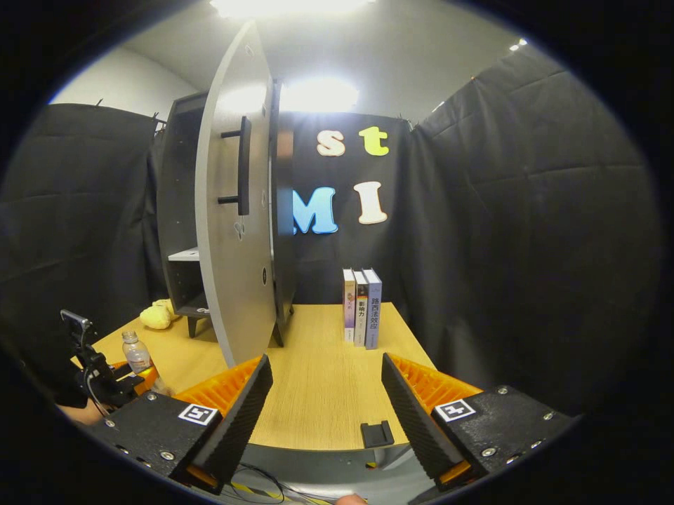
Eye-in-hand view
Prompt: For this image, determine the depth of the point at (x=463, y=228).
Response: About 86.6 centimetres

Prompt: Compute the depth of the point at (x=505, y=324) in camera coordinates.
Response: About 58.5 centimetres

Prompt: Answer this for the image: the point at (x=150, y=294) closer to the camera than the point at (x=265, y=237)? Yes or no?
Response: No

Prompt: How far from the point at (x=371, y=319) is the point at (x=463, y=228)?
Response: About 61.1 centimetres

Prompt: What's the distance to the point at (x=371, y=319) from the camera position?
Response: About 64.3 centimetres

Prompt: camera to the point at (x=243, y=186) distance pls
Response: About 22.4 centimetres

